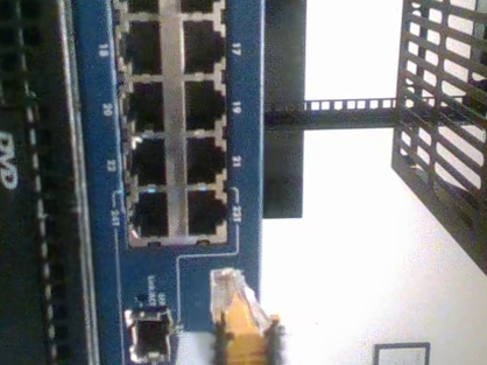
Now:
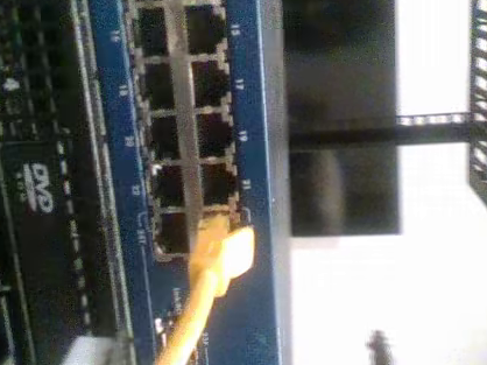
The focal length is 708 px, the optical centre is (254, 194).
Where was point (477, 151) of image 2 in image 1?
[404, 135]
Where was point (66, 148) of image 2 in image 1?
[36, 115]
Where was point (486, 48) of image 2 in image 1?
[418, 32]
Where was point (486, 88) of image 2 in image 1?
[416, 72]
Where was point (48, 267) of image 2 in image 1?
[8, 252]
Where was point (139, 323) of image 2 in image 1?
[107, 314]
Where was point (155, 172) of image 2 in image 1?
[134, 145]
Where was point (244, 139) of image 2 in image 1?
[237, 111]
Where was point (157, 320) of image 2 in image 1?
[127, 312]
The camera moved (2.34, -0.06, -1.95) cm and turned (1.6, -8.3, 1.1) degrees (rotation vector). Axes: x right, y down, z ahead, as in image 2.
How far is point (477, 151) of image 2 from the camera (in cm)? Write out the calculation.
Same point in image 1: (404, 135)
Lens distortion: small
Corrected for the turn = (404, 135) rotated by (-1.6, 8.3, -1.1) degrees = (514, 149)
Shift in x = 514 - 477 = 37 px
Pixels from centre = 514 - 254 = 260 px
Depth = (focal length * move right - pixels from centre * move ahead) / shift = (708 * 2.34 - 260 * (-1.95)) / 37 = (1656.72 - (-507)) / 37 = 2163.72 / 37 = 58.5 cm
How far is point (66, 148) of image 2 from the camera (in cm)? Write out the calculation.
Same point in image 1: (36, 115)
Lens distortion: small
Corrected for the turn = (36, 115) rotated by (-1.6, 8.3, -1.1) degrees = (143, 140)
Shift in x = 143 - 66 = 77 px
Pixels from centre = 143 - 254 = -111 px
Depth = (focal length * move right - pixels from centre * move ahead) / shift = (708 * 2.34 - (-111) * (-1.95)) / 77 = (1656.72 - 216.45) / 77 = 1440.27 / 77 = 18.7 cm
